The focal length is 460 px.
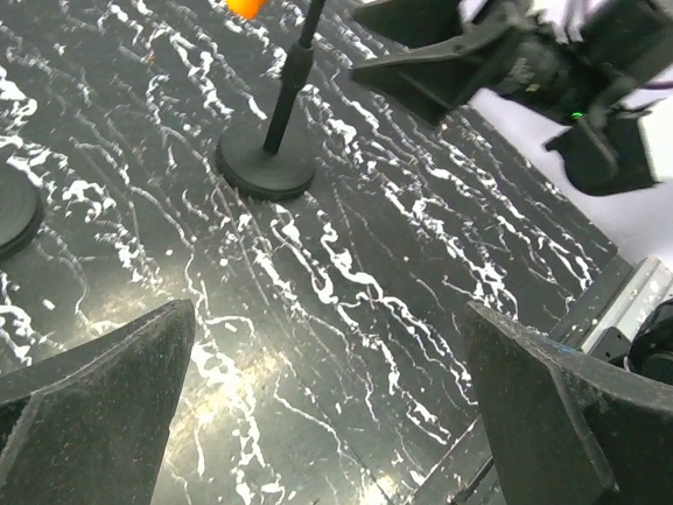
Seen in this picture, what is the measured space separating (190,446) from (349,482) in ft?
0.412

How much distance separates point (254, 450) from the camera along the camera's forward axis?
0.343 metres

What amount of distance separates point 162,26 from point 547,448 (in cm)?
63.9

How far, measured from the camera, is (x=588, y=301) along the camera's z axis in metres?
0.577

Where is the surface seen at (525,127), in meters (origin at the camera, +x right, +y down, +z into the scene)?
(0.287, -0.190, 0.696)

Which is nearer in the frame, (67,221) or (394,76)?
(394,76)

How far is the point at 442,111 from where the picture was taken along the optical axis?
35.7cm

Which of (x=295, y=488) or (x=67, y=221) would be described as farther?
(x=67, y=221)

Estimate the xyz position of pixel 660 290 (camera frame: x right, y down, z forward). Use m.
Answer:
(0.453, 0.054, 0.634)

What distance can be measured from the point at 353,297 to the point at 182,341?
0.320 metres

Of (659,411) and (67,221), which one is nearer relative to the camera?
(659,411)

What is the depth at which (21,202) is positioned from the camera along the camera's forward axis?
0.369m

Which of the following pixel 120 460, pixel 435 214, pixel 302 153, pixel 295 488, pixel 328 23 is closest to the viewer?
pixel 120 460

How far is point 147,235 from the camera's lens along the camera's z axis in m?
0.410

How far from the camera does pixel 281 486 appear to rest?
0.336 metres

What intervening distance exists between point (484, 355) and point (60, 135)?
1.494 feet

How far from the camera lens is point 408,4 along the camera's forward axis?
0.381 meters

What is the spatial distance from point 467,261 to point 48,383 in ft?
1.636

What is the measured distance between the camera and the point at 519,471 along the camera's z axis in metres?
0.106

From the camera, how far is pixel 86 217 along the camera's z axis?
39.8 centimetres

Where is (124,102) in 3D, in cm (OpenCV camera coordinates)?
(-22.7, -16.1, 48.4)

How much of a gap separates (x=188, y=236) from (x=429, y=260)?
0.852 ft

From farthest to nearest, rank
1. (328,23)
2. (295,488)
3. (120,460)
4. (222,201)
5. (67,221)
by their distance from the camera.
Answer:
(328,23)
(222,201)
(67,221)
(295,488)
(120,460)
